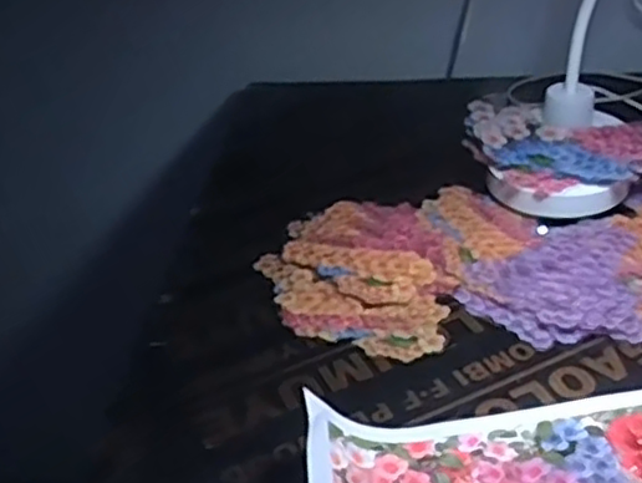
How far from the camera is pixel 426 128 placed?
33.58 inches

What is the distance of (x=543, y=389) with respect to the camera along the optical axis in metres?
0.475

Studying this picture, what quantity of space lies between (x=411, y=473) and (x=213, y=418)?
0.420 feet

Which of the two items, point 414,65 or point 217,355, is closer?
point 217,355

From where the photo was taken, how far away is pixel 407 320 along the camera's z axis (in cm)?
54.0

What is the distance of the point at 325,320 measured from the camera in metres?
0.546

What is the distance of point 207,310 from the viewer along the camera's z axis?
56.5 centimetres

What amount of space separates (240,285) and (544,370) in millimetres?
225

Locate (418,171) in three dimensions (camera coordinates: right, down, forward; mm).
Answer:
(107, -77, 873)

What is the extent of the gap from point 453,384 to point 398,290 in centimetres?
9.6

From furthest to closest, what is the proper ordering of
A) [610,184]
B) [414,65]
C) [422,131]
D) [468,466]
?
[414,65], [422,131], [610,184], [468,466]

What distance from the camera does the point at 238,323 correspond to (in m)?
0.555

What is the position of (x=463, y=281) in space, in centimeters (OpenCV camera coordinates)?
(10.2, 2.9, 56.4)

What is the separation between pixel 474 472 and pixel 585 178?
0.279 metres

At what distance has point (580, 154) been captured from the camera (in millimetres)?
637

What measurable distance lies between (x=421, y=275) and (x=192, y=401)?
0.612 feet

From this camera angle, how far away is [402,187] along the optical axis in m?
0.890

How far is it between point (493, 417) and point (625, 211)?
10.07 inches

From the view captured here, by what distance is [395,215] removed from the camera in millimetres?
650

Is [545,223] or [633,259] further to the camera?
[545,223]

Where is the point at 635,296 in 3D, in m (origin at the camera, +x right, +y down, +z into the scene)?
(0.212, 0.037, 0.526)

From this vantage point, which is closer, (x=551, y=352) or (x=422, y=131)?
(x=551, y=352)

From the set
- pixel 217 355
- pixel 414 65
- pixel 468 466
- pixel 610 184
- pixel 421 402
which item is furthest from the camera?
pixel 414 65
